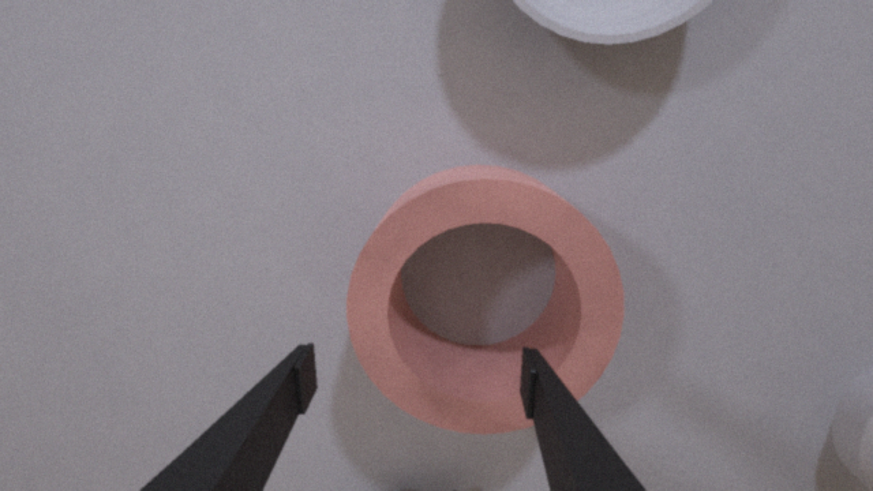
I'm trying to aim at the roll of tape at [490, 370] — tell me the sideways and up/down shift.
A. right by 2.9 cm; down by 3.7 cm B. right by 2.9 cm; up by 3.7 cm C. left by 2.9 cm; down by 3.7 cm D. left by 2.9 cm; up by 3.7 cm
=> A
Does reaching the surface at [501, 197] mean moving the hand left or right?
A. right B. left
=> A
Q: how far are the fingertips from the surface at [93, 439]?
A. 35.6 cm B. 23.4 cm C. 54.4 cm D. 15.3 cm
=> B
